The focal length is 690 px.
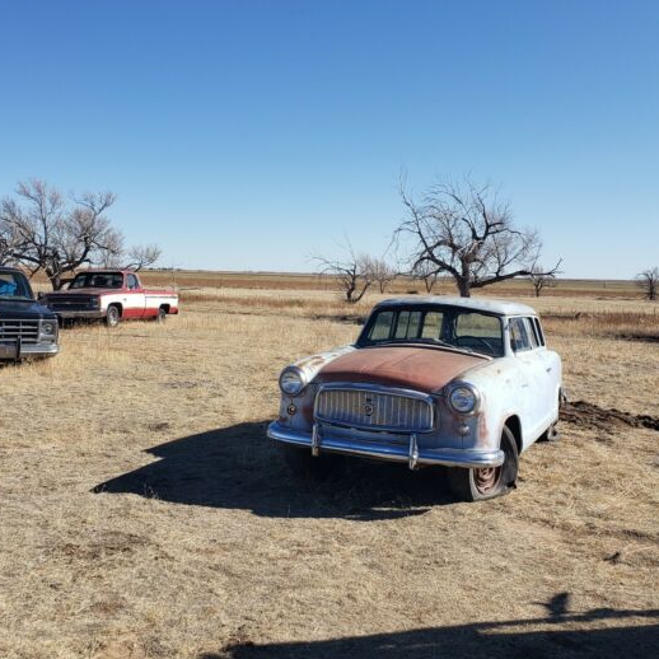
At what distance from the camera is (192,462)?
22.5 feet

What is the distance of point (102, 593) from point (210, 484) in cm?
227

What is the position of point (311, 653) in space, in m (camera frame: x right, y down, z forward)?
(-0.09, 1.59, 3.40)

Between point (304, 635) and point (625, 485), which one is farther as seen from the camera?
point (625, 485)

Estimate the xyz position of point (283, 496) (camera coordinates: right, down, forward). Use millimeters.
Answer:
(-398, 1427, 5873)

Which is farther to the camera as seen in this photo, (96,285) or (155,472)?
(96,285)

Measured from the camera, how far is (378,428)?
5.49 metres

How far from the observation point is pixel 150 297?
22.0 meters

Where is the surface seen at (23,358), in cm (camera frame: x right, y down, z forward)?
(-544, 51, 1205)

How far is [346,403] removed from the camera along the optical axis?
5.64 meters

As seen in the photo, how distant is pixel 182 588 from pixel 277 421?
7.30 feet

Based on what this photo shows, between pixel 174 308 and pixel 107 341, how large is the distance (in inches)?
279

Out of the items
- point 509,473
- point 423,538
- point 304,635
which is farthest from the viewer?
point 509,473

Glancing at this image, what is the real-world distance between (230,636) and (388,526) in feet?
6.36

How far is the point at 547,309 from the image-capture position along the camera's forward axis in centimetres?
4449

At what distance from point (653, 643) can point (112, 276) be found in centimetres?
1962

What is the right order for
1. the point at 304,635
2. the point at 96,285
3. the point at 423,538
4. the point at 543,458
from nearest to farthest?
the point at 304,635 → the point at 423,538 → the point at 543,458 → the point at 96,285

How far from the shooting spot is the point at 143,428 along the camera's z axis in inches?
324

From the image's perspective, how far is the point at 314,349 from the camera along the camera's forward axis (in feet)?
56.0

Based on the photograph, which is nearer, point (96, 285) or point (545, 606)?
point (545, 606)

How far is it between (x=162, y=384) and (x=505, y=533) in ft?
24.3

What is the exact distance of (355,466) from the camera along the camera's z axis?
6.75 meters

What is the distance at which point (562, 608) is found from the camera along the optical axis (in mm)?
3980
